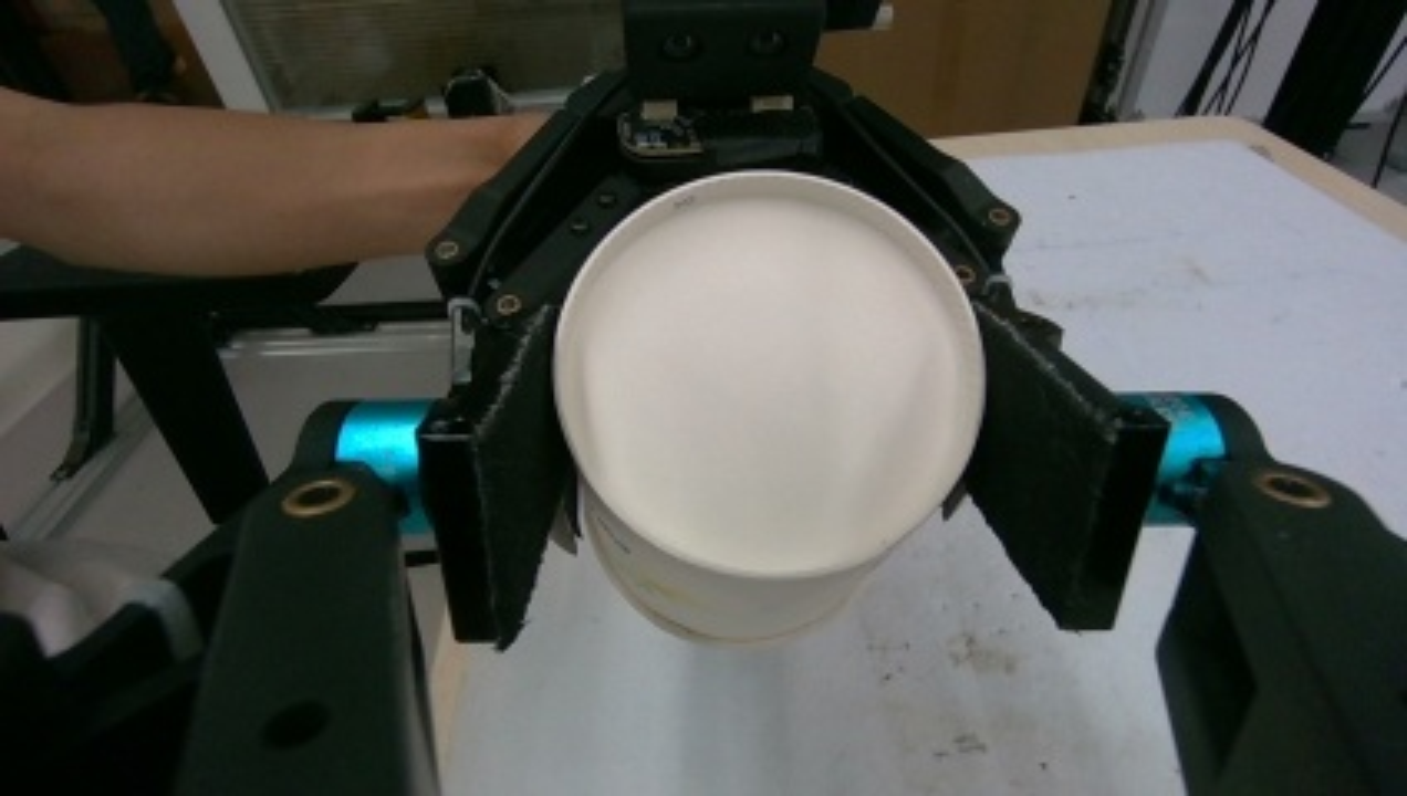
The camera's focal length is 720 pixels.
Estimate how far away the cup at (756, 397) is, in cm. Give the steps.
Physical size ≈ 5.5 cm
Opposite edges: (600, 242), (898, 539)
Size in the image = √((898 - 600)² + (539 - 242)²) = 421 px
Depth = focal length · physical size / size in the image = 720 · 5.5 / 421 = 9.4 cm
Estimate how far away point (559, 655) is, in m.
0.251
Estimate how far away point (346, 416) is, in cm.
8.5
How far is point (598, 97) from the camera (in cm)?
18.1
